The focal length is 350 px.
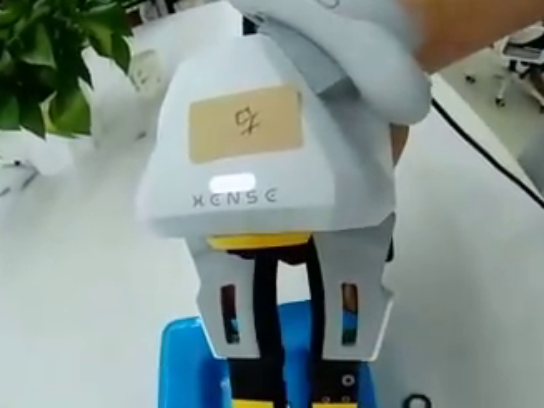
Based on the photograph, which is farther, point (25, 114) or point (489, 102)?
point (489, 102)

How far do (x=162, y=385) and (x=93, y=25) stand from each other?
0.424 metres

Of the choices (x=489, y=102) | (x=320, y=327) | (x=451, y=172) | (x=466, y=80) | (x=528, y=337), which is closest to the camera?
(x=320, y=327)

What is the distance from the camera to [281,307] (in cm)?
20.1

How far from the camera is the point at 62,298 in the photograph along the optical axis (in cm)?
30.9

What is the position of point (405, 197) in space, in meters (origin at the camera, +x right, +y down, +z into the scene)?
(0.127, -0.009, 0.321)

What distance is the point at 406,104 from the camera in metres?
0.075

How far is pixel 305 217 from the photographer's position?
0.075m

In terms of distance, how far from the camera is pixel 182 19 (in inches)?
47.69

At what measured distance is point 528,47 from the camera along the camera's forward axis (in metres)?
1.473

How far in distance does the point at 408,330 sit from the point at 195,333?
0.149m

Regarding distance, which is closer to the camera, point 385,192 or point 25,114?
point 385,192

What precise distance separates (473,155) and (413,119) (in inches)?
13.12

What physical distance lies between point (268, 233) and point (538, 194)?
353 mm

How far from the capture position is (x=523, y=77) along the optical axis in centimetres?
175.4

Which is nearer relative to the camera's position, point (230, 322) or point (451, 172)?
point (230, 322)

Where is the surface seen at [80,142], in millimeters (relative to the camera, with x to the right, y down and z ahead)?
(-310, -111, 509)

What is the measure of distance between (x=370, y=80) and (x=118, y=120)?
60.9 cm

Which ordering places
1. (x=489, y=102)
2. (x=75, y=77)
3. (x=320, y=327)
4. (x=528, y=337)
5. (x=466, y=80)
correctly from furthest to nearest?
1. (x=466, y=80)
2. (x=489, y=102)
3. (x=75, y=77)
4. (x=528, y=337)
5. (x=320, y=327)

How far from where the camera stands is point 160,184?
3.13 inches

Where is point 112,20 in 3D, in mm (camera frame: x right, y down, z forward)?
(-208, -248, 383)

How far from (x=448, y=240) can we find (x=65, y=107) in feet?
1.513

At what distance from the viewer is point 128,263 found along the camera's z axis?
1.065 feet
